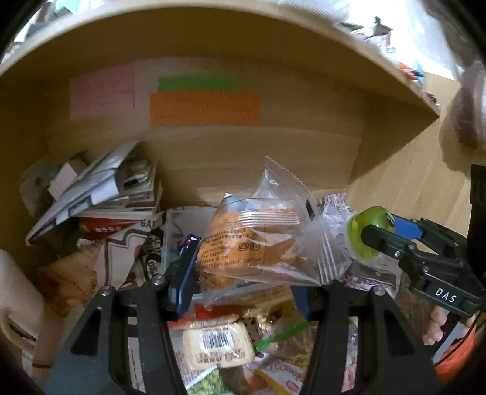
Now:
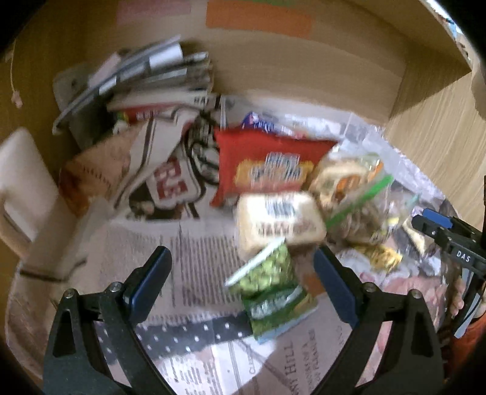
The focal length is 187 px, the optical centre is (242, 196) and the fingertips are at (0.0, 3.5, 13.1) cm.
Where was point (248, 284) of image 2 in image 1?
[193, 393]
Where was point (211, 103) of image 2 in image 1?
[158, 222]
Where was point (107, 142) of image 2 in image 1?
[75, 258]
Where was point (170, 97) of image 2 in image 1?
[121, 215]
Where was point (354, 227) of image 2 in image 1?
[280, 349]
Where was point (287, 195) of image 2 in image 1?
[222, 328]
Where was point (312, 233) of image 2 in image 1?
[241, 358]
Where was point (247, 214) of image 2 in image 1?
[189, 346]
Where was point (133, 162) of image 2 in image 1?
[99, 278]
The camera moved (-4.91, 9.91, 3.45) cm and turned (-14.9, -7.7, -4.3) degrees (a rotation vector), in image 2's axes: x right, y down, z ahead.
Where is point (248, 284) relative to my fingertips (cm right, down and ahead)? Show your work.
In image 1: (193, 393)
Lens distortion: too large to triangulate
Estimated depth ≈ 11.5 cm
Right of the camera ≈ 0.4 cm
Down from the camera ≈ 5.9 cm
From the fingertips = (right, down, depth) - fingertips = (0.4, 5.9, 11.5) - (0.0, 3.5, 13.1) = (0.4, 2.4, -1.6) cm
Between the fingers? no
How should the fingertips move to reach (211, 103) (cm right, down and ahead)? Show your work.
In image 1: (158, 222)
Lens distortion: too large to triangulate
Estimated depth ≈ 25.4 cm
Right of the camera ≈ -4.7 cm
Down from the camera ≈ -14.0 cm
From the fingertips = (right, down, depth) - fingertips = (-4.7, -14.0, 25.4) - (0.0, 3.5, 13.1) = (-4.7, -17.5, 12.3) cm
Between the fingers? no
